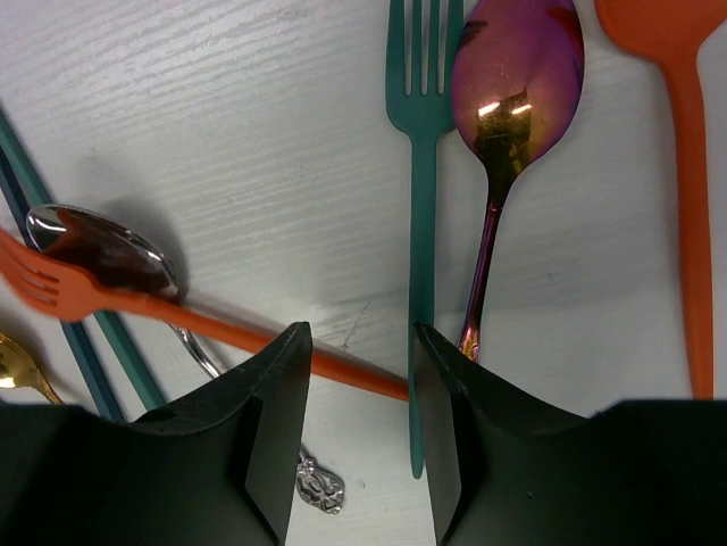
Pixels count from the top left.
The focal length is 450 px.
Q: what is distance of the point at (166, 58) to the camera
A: 13.5 cm
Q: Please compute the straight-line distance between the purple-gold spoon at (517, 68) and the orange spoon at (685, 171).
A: 6.0 cm
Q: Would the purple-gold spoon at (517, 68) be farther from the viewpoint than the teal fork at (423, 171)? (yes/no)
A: no
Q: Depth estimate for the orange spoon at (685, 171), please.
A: 12.8 cm
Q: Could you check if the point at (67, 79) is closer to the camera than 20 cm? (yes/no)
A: yes
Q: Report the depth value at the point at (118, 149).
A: 14.7 cm
